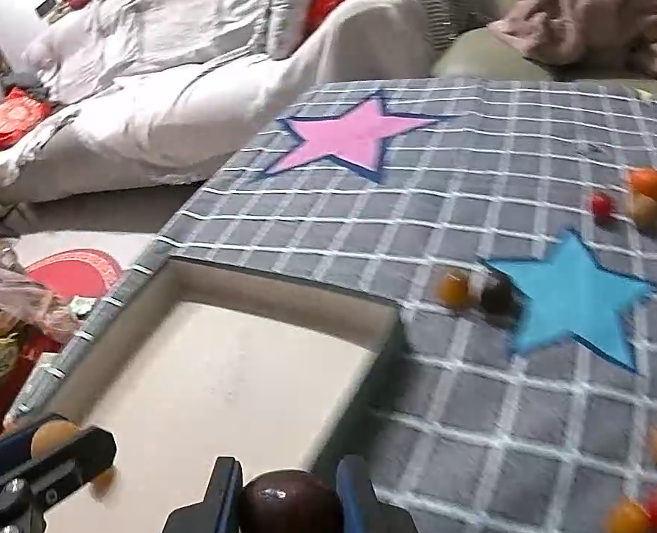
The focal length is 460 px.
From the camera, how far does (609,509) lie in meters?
0.168

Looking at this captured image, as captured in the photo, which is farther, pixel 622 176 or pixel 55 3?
pixel 55 3

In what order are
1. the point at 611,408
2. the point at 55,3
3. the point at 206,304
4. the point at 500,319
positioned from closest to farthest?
the point at 611,408
the point at 500,319
the point at 206,304
the point at 55,3

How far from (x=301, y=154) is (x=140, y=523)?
40.9cm

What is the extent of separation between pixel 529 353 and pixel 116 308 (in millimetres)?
342

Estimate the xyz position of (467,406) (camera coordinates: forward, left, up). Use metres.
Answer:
(0.233, -0.077, -0.074)

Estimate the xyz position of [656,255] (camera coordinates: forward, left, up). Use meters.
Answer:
(0.277, -0.246, 0.022)

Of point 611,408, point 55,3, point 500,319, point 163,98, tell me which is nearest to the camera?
point 611,408

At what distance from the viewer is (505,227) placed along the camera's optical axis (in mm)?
335

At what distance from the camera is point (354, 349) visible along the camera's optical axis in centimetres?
28.0

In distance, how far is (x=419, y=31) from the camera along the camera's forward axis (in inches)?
34.87

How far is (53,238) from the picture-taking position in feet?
6.515

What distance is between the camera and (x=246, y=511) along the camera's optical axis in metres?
0.094

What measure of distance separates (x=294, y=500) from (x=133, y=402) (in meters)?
0.244

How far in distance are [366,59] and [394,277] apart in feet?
2.480

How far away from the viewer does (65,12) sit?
2.033 meters

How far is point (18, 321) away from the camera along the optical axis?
69.1cm

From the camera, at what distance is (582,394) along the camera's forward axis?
8.60 inches

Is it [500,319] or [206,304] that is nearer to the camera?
[500,319]

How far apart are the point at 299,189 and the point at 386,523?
39.5 cm

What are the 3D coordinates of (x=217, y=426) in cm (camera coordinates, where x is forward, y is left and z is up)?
(26.1, 6.8, -9.8)

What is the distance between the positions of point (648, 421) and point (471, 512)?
0.377 feet

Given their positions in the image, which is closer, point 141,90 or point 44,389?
point 44,389
